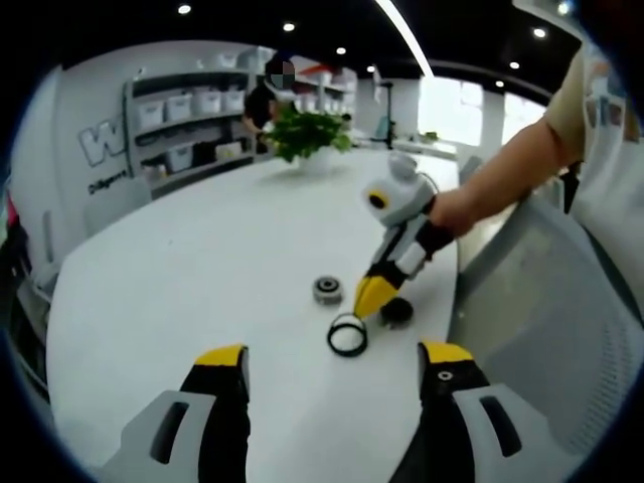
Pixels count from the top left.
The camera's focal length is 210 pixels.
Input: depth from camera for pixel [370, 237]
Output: About 43 centimeters from the camera.
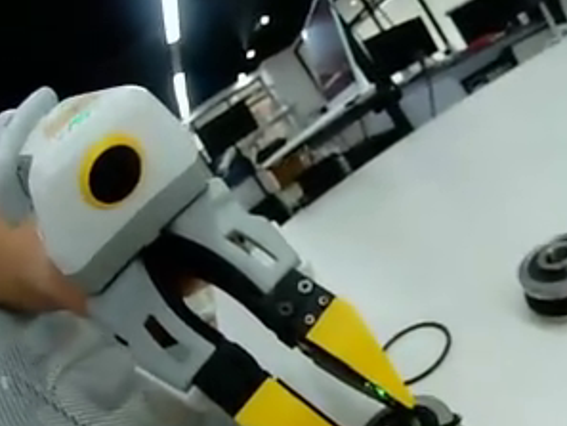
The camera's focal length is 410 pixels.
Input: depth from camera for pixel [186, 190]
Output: About 17 centimeters from the camera.
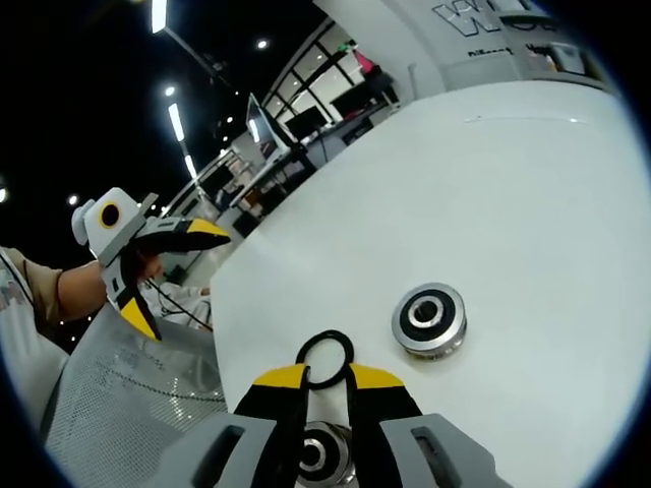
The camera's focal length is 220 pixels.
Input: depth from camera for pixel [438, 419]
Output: About 4 centimeters from the camera.
